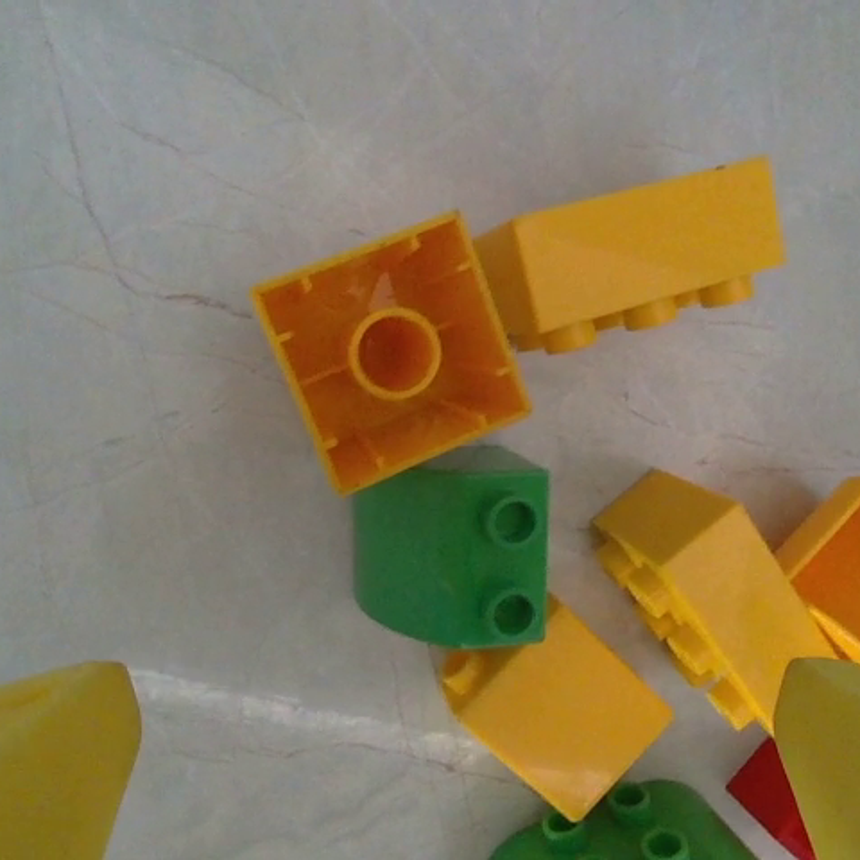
<question>If this photo were rotated 90 degrees counterclockwise, would the long yellow brick at [631, 251] be below or above the rounded green brick at [452, 549]?
a: below b: above</question>
<answer>b</answer>
<question>If a robot sorting these two by position mixed up its rule and ordered them left-to-right instead of right-to-left, which comes first, the upturned orange brick at [393, 350] or the long yellow brick at [631, 251]?
a: the long yellow brick b: the upturned orange brick</question>
<answer>b</answer>
